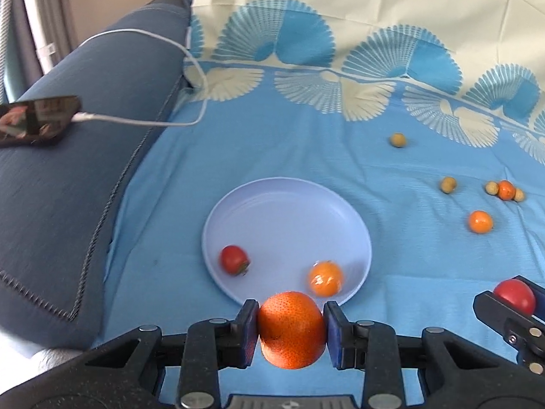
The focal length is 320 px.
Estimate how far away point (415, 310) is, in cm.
34.9
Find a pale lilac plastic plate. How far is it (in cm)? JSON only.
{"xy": [259, 210], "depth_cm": 40.3}
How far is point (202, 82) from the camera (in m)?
0.592
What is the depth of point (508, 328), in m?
0.138
